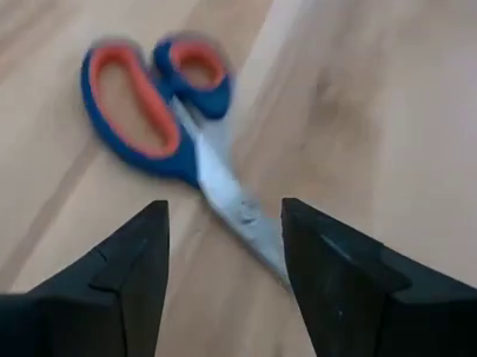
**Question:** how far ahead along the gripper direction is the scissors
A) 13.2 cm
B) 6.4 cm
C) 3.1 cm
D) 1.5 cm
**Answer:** B)

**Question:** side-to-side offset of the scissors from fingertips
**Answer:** Left 0.9 cm

